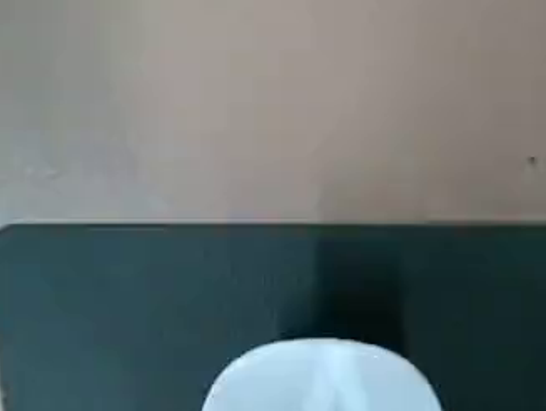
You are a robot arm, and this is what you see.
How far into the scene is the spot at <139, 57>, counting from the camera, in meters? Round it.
Depth: 0.18 meters.
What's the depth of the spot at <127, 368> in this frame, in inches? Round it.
Looks like 8 inches.
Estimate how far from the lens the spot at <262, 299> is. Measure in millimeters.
Close to 178 millimeters.
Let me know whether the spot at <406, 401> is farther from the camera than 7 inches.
No.
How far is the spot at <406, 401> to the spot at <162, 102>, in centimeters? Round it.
I'd say 10 centimeters.
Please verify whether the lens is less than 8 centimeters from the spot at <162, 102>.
No.
